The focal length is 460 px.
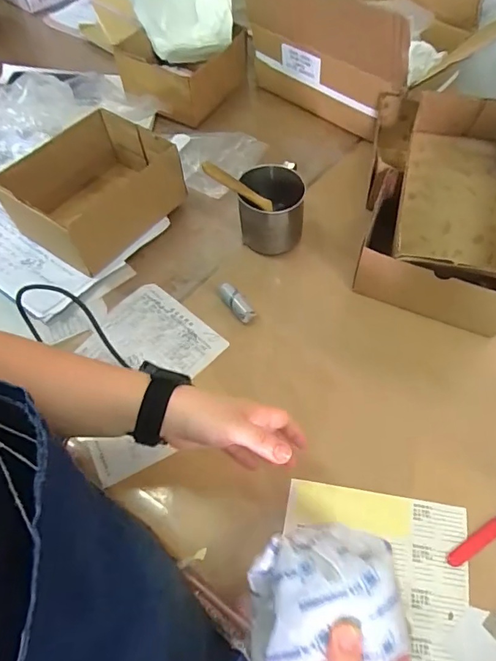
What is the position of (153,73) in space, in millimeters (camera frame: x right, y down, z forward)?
(-142, -406, 756)

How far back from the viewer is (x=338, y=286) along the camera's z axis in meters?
0.618

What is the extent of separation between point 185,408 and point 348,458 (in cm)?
22.1

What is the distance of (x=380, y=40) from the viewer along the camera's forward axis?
0.613m

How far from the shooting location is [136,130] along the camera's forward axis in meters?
0.679

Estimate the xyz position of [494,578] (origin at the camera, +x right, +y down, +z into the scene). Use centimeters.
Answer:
(24.9, 24.9, 42.8)

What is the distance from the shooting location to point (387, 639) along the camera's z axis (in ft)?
0.955

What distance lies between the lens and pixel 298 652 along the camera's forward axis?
0.957 feet

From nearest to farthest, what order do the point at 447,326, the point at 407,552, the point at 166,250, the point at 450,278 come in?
1. the point at 407,552
2. the point at 450,278
3. the point at 447,326
4. the point at 166,250

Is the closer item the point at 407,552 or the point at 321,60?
the point at 407,552

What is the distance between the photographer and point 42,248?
0.668 m

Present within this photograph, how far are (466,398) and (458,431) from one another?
0.045m

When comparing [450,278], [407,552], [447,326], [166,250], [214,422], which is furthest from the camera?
[166,250]

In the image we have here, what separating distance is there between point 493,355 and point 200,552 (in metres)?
0.414

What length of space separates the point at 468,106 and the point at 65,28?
903mm

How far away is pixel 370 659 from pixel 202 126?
78.7 cm

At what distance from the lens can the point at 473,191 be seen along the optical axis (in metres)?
0.578

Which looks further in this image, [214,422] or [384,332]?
[384,332]

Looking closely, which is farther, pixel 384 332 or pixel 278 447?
pixel 384 332

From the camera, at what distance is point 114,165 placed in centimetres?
75.3

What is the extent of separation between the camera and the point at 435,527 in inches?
17.98

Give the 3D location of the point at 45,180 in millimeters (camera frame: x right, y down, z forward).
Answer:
(-261, -196, 645)

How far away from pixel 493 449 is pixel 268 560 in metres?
0.309
